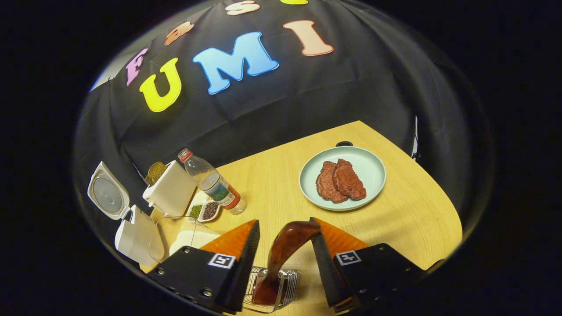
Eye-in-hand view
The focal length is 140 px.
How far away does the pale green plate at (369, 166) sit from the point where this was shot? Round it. around 28 cm
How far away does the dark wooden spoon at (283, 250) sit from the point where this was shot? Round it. around 10 cm
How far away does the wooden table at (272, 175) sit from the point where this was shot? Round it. around 41 cm
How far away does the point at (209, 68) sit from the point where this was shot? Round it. around 43 cm
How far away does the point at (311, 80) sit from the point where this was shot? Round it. around 49 cm
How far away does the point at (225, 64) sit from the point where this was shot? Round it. around 43 cm
